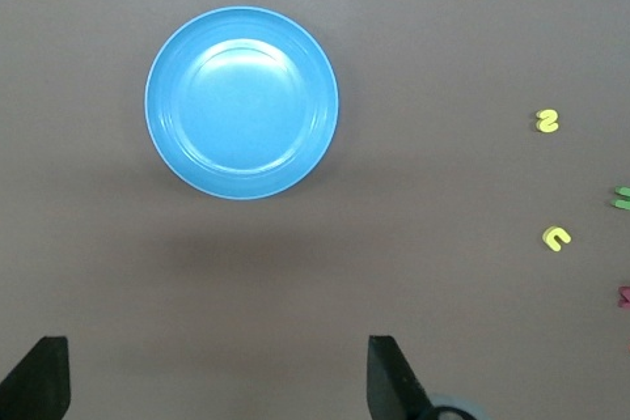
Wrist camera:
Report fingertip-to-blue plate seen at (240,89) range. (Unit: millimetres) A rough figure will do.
Approximately 390 mm
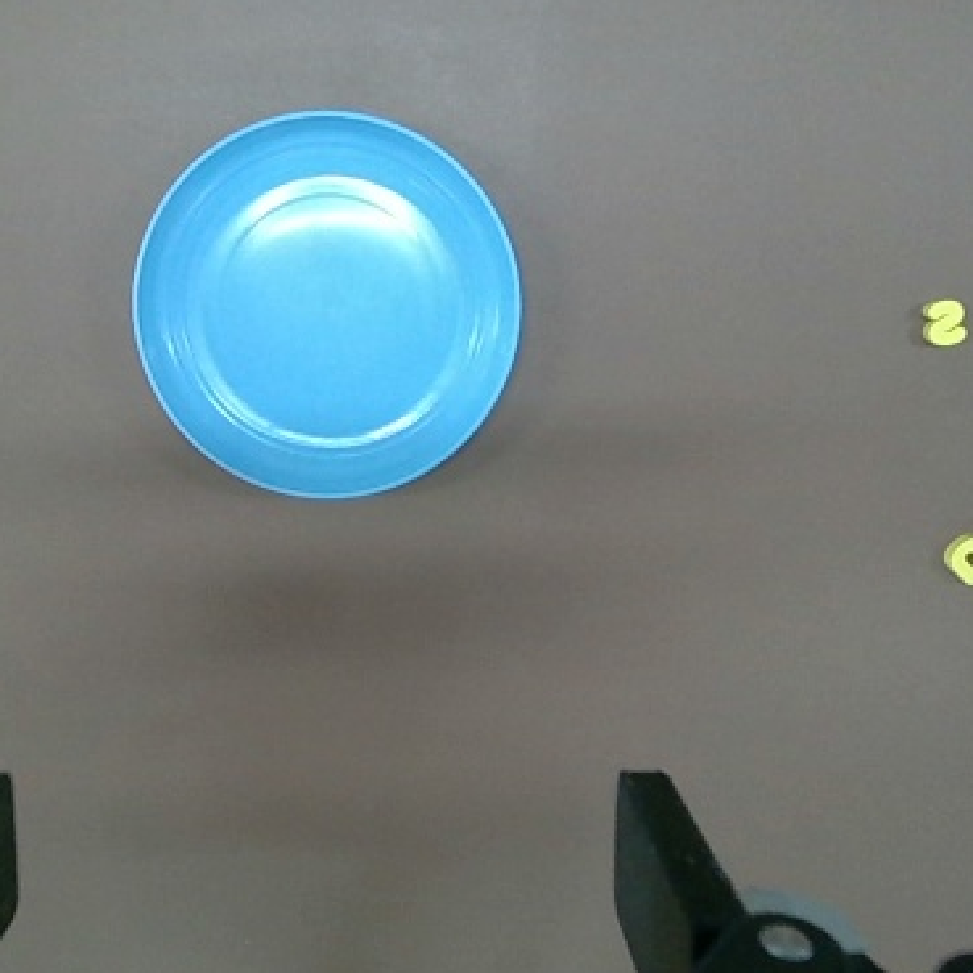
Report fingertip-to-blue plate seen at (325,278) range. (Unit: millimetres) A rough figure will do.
Approximately 392 mm
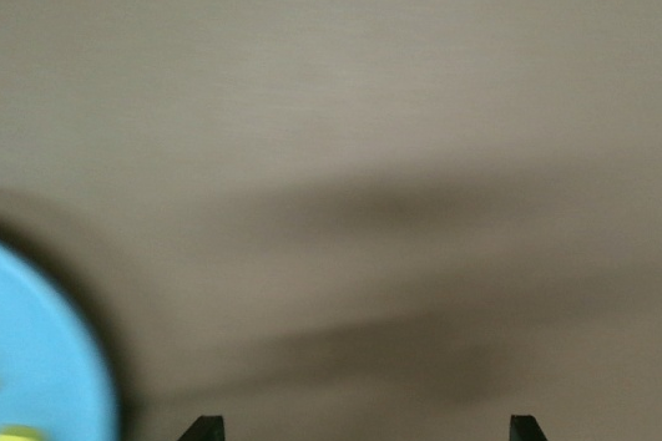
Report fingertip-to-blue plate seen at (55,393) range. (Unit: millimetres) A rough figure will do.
Approximately 171 mm
